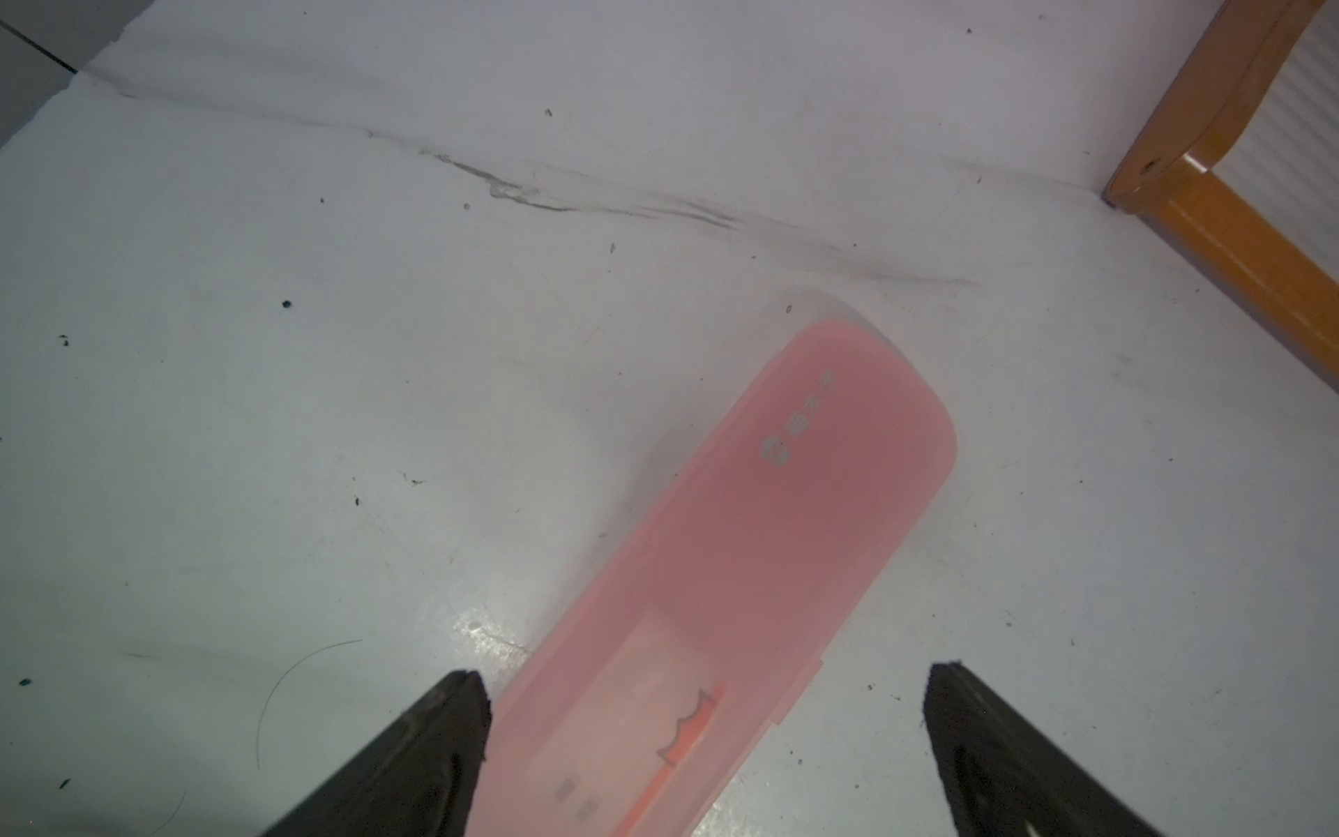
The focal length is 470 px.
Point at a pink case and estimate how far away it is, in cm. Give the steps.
Pixel: (634, 713)
Edges: (623, 545), (802, 689)
Size in the image = √((802 - 623)² + (689 - 545)²) = 230 px
Real size ≈ 8.3 cm
Depth = focal length × real size / size in the image = 470 × 8.3 / 230 = 17.0 cm
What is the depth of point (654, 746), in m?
0.166
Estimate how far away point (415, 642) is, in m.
0.161
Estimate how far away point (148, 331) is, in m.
0.159
